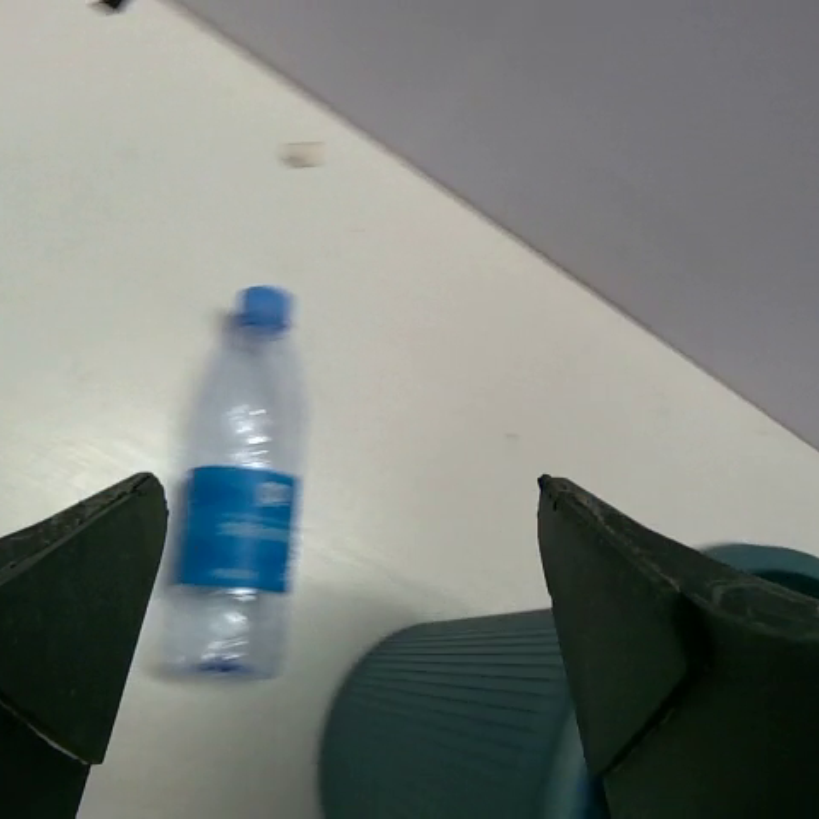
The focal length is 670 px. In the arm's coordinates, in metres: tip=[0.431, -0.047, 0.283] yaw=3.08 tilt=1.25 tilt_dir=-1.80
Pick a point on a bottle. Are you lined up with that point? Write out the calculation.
Bottle: pixel (239, 516)
Going straight down, the gripper lands at: (144, 579)
Error right in the picture ~ 0.034 m
Error up in the picture ~ 0.029 m
Picture right, in the arm's axes = (cos(yaw), sin(yaw)) = (cos(3.08), sin(3.08)) = (-0.998, 0.062)
Picture up, in the arm's axes = (-sin(yaw), cos(yaw)) = (-0.062, -0.998)
Move = error right * picture right + error up * picture up = 0.034 * (-0.998, 0.062) + 0.029 * (-0.062, -0.998) = (-0.036, -0.027) m
New position = tip + move = (0.431, -0.047) + (-0.036, -0.027) = (0.395, -0.074) m
Length of the move = sqrt((-0.036)**2 + (-0.027)**2) = 0.045 m
Lined up (within 0.02 m)? 0.045 >= 0.02, so no
